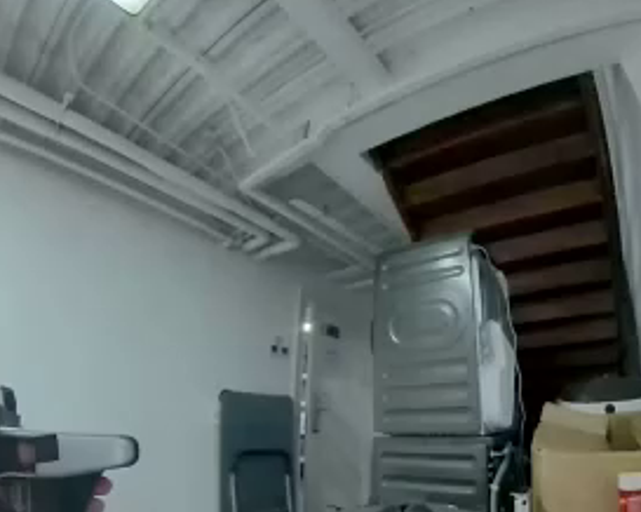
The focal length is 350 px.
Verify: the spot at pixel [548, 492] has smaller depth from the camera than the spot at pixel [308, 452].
yes

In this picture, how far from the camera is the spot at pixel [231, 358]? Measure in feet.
~9 ft

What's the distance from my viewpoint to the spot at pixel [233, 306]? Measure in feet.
~9 ft

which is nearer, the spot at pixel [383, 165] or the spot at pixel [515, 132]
the spot at pixel [515, 132]

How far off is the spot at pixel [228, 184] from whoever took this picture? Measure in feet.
~9 ft

